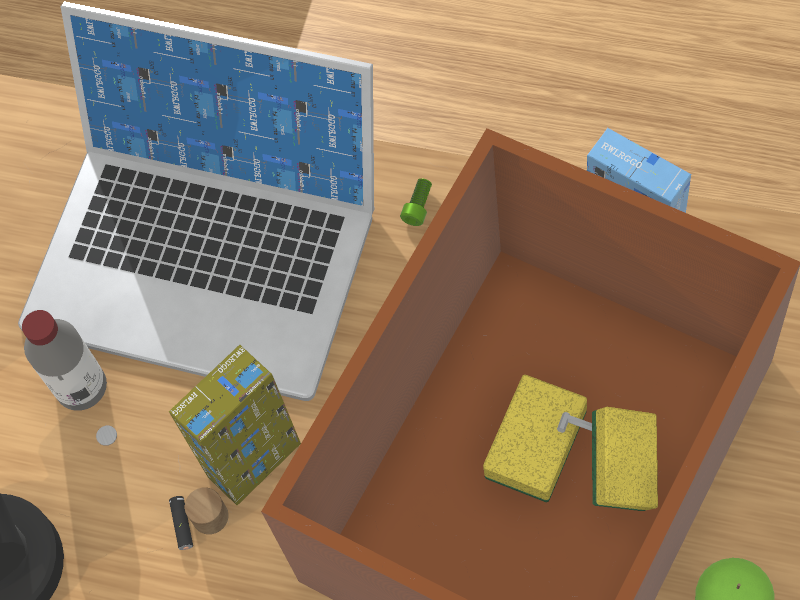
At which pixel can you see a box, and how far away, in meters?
[236,424], 1.503 meters

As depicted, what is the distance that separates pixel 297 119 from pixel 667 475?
1.620ft

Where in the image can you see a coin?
(106, 435)

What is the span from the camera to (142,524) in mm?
1635

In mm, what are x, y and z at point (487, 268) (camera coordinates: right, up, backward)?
(87, 31, -1697)

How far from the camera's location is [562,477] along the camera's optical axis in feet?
5.30

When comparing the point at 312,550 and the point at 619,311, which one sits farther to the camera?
the point at 619,311

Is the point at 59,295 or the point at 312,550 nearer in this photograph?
the point at 312,550

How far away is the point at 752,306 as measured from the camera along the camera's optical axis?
5.044 feet

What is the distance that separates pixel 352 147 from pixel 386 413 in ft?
0.90

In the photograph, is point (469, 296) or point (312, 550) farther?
point (469, 296)

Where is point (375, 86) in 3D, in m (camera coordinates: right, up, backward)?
(-0.038, 0.328, -2.623)

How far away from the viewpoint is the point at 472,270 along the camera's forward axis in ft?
5.40

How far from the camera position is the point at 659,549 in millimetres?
1364

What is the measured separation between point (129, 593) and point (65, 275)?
1.113 feet

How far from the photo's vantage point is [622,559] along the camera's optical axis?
1.58 meters

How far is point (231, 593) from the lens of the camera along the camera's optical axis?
159.9cm

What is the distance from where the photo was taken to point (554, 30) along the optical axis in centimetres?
263.7

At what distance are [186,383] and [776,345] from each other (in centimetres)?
57.3
